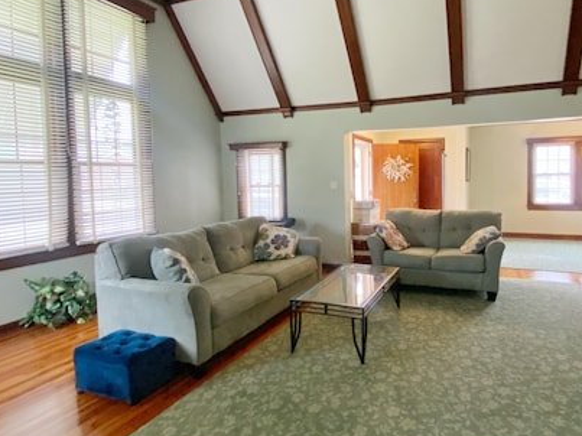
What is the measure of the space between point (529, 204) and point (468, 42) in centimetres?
497

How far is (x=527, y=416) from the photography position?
82.3 inches

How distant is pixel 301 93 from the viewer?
570 centimetres

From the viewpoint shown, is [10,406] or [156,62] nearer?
[10,406]

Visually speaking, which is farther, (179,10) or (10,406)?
(179,10)

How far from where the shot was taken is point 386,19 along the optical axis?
14.3 ft

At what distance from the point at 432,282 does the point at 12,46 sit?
4.76 metres

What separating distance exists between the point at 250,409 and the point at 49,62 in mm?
3872

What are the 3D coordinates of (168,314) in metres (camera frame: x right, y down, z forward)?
(-0.82, 0.66, 2.91)

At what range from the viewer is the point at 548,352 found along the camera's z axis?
109 inches

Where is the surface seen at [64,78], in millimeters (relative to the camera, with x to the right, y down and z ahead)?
(-2272, -1454, 4325)

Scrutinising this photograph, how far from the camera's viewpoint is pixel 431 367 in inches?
107

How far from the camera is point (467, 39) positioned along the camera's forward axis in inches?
164

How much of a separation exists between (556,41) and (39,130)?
554 centimetres

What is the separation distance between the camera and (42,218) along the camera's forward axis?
426 centimetres

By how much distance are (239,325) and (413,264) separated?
2137 millimetres

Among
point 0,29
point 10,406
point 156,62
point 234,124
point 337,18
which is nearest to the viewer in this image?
point 10,406

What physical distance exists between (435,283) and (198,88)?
451cm

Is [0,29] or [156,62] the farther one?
[156,62]

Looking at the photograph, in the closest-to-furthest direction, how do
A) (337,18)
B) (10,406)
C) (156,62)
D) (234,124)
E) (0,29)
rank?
(10,406), (0,29), (337,18), (156,62), (234,124)

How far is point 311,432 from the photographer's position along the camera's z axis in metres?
2.17

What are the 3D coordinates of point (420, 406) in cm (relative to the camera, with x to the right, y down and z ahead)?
(81, 114, 229)

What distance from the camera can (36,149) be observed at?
415 cm
